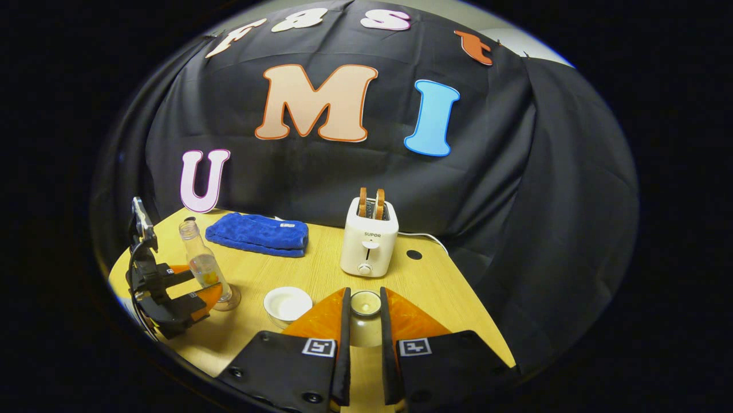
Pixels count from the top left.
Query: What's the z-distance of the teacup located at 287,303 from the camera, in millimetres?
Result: 270 millimetres.
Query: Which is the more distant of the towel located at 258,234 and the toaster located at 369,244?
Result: The towel.
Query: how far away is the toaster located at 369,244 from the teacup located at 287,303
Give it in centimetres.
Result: 21.9 centimetres.
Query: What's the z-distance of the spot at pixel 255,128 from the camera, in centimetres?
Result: 48.5 centimetres.
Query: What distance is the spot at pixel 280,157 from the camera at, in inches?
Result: 22.2 inches.
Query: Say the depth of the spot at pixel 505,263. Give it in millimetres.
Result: 578 millimetres.
